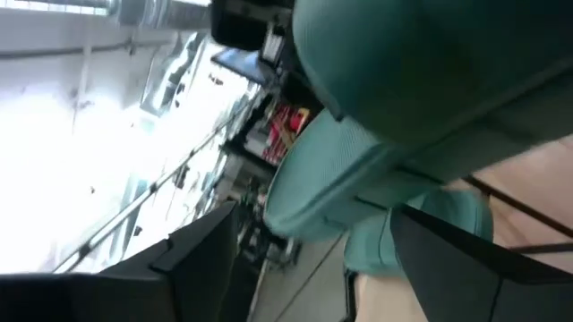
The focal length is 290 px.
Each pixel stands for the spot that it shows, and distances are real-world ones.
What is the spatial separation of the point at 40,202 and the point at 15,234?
36.9 centimetres

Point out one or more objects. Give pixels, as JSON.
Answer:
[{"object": "slide", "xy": [430, 80]}]

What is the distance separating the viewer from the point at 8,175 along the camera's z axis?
8.431 ft

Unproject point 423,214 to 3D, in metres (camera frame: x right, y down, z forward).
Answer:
(0.043, 0.016, 0.092)

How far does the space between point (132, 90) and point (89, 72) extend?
2.368 ft

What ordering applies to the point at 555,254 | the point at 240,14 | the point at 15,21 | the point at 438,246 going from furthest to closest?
the point at 15,21 → the point at 555,254 → the point at 240,14 → the point at 438,246

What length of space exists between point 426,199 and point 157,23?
3126mm

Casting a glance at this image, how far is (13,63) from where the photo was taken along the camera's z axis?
2.132 metres

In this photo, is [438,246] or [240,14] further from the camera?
[240,14]

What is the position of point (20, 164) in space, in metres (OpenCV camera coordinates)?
(-2.458, 0.002, 2.624)

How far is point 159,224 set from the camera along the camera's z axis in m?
4.783

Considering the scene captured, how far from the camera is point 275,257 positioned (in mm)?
5035

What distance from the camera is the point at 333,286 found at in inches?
115.70

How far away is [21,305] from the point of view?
3.6 centimetres

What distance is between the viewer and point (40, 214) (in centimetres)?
314.1

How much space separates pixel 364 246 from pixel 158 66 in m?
3.918

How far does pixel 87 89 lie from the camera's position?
292.6cm

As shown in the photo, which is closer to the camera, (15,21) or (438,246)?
(438,246)
